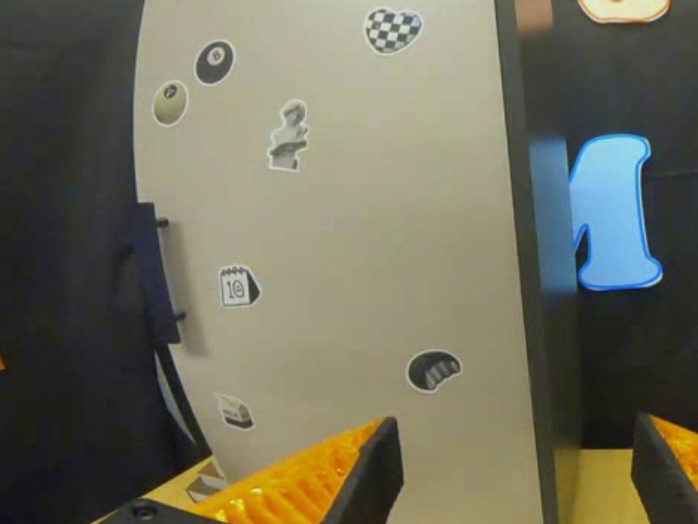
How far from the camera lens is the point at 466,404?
37.3cm

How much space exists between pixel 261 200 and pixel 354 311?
13.4 centimetres

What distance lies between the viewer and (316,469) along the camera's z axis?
0.126 meters

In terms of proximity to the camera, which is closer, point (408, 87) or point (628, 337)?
point (408, 87)

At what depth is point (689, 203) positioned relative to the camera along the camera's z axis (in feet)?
2.124

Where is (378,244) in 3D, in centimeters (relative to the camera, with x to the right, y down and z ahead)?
(2.3, -1.5, 37.1)

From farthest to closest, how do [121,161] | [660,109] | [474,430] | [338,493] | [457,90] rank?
[121,161] → [660,109] → [474,430] → [457,90] → [338,493]

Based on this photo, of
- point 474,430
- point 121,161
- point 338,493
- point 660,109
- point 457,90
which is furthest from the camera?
point 121,161

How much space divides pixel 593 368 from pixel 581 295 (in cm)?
16.4

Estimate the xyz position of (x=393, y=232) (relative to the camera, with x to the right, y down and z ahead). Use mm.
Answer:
(34, -25, 363)

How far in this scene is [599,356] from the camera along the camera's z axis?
764mm

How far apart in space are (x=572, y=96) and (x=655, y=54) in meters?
0.191

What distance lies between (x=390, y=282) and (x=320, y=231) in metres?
0.074

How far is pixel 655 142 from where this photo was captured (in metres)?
0.669

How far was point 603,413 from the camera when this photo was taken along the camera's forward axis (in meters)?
0.776

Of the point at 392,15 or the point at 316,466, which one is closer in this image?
the point at 316,466

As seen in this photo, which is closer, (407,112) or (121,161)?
(407,112)

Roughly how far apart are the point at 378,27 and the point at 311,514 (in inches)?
14.06

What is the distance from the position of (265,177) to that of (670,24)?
2.622 ft

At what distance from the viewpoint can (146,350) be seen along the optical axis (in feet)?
3.180

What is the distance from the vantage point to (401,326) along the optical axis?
380 mm

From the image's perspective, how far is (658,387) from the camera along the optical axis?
71.0 centimetres

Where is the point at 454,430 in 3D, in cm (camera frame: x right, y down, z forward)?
(8.2, 16.8, 38.5)
